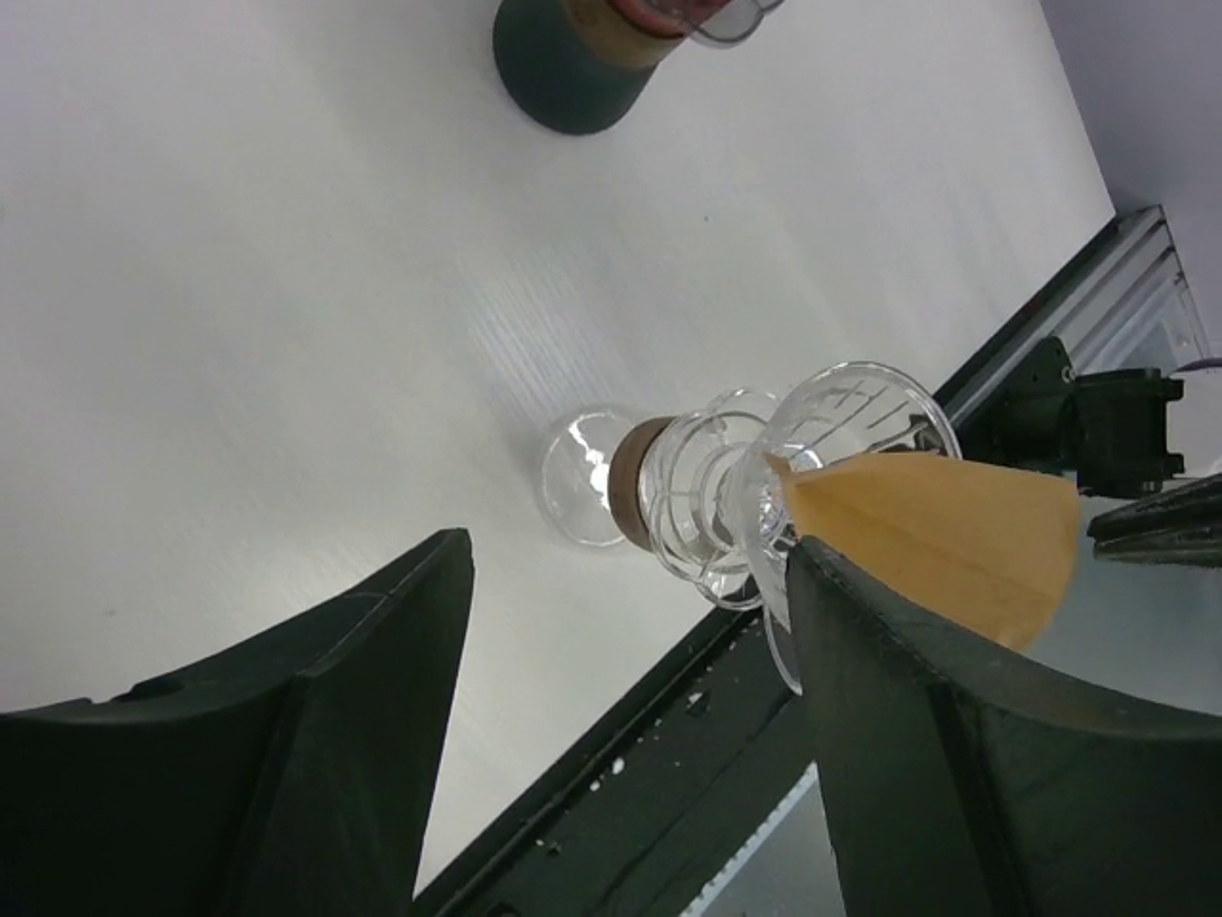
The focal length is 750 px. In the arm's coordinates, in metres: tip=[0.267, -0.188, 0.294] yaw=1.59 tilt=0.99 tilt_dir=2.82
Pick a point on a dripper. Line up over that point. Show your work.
Dripper: pixel (737, 503)
Spot straight below the gripper: (398, 516)
Offset right in the picture ≈ 0.082 m
Offset up in the picture ≈ 0.009 m
Picture right, in the arm's axes = (cos(yaw), sin(yaw)) = (cos(1.59), sin(1.59)) = (-0.019, 1.000)
Picture up, in the arm's axes = (-sin(yaw), cos(yaw)) = (-1.000, -0.019)
Move = offset right × picture right + offset up × picture up = 0.082 × (-0.019, 1.000) + 0.009 × (-1.000, -0.019) = (-0.011, 0.082) m
Target = tip + move = (0.267, -0.188) + (-0.011, 0.082) = (0.256, -0.106) m
Length of the move = √((-0.011)² + 0.082²) = 0.083 m
Lined up before the move (within 0.02 m)? 0.083 ≥ 0.02, so no
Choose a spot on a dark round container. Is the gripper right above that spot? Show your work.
Dark round container: pixel (573, 69)
Spot straight below the gripper: (398, 516)
Offset right in the picture ≈ 0.075 m
Offset up in the picture ≈ 0.231 m
Picture right, in the arm's axes = (cos(yaw), sin(yaw)) = (cos(1.59), sin(1.59)) = (-0.019, 1.000)
Picture up, in the arm's axes = (-sin(yaw), cos(yaw)) = (-1.000, -0.019)
Move = offset right × picture right + offset up × picture up = 0.075 × (-0.019, 1.000) + 0.231 × (-1.000, -0.019) = (-0.232, 0.071) m
Target = tip + move = (0.267, -0.188) + (-0.232, 0.071) = (0.035, -0.117) m
Length of the move = √((-0.232)² + 0.071²) = 0.243 m
Lined up (within 0.02 m)? 0.243 ≥ 0.02, so no
